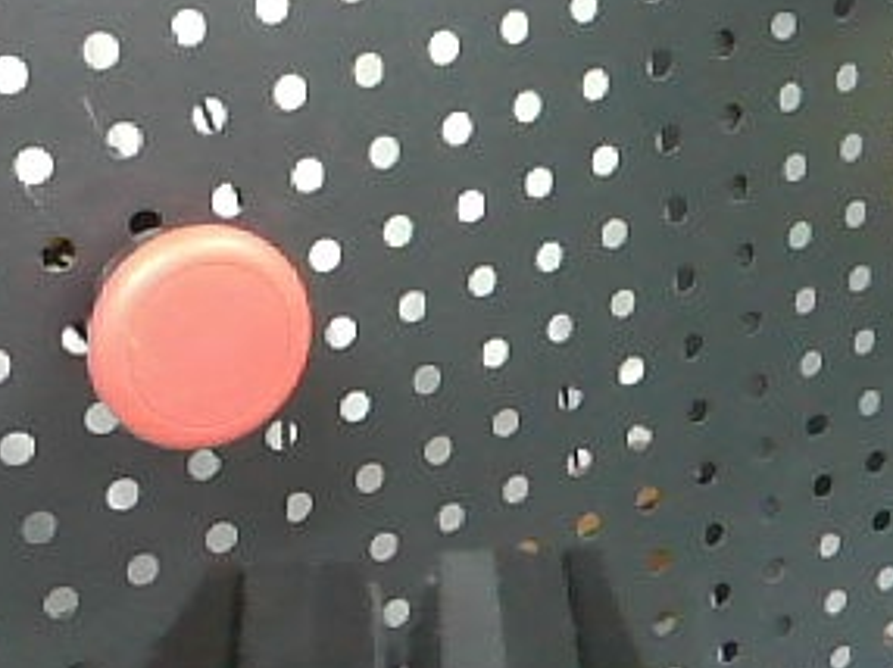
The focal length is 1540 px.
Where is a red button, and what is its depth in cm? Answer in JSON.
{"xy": [201, 338], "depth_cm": 25.6}
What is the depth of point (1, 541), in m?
0.268
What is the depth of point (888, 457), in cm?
36.5
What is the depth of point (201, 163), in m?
0.266
